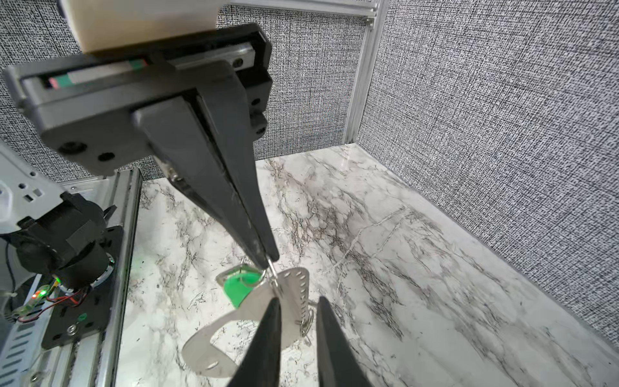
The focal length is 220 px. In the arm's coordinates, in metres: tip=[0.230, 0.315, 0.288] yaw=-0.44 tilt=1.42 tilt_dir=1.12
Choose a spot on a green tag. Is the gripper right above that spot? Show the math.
Green tag: pixel (237, 294)
Going straight down, the gripper lands: below the picture
Offset right in the picture: about -0.031 m
Offset up in the picture: about 0.015 m
Picture right, in the arm's axes = (cos(yaw), sin(yaw)) = (cos(-0.44), sin(-0.44)) = (0.905, -0.426)
Picture up, in the arm's axes = (-sin(yaw), cos(yaw)) = (0.426, 0.905)
Move = offset right * picture right + offset up * picture up = -0.031 * (0.905, -0.426) + 0.015 * (0.426, 0.905) = (-0.022, 0.027) m
Target = tip + move = (0.230, 0.315) + (-0.022, 0.027) = (0.208, 0.342) m
Length of the move = sqrt((-0.022)^2 + 0.027^2) = 0.035 m
Lined up (within 0.02 m)? 0.035 >= 0.02, so no
